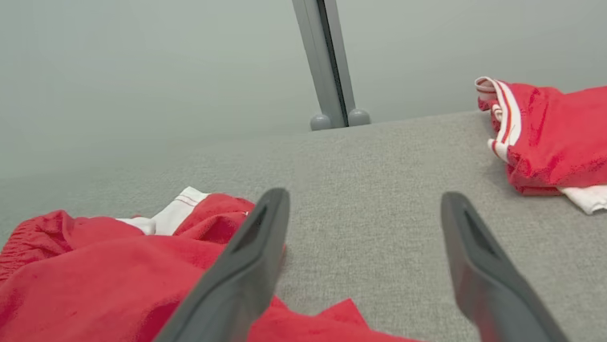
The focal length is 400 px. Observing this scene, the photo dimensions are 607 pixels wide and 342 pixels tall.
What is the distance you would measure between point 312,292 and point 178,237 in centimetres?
8.5

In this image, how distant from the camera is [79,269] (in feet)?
0.746

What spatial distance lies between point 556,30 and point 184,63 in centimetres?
62.1

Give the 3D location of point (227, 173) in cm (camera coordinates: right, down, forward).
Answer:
(-7.4, 0.2, 40.3)

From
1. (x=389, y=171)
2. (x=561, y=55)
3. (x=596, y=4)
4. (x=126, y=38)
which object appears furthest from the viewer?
(x=126, y=38)

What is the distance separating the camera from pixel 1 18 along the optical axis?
2.451 ft

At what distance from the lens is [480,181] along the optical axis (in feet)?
0.947

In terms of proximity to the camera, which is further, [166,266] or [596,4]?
[596,4]

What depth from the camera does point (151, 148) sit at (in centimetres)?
85.4

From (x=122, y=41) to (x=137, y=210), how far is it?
1.512 feet

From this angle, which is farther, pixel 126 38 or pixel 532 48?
pixel 126 38

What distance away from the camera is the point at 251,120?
30.31 inches

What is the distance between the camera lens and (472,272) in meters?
0.077

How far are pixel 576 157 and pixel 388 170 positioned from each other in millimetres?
145

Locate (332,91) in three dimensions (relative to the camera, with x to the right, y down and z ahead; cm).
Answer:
(5.1, -14.4, 71.0)

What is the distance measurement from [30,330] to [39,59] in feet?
2.341

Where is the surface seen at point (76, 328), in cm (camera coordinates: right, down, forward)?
(-10.7, 7.5, 20.1)

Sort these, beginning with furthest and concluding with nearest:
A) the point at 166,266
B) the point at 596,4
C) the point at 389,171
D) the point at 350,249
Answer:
the point at 596,4
the point at 389,171
the point at 350,249
the point at 166,266

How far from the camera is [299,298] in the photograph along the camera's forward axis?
0.244 meters

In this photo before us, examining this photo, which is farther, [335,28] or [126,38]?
[126,38]

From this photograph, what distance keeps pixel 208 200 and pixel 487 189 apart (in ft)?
0.699

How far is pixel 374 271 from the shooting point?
0.805 ft

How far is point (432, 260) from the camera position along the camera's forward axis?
23.9 cm
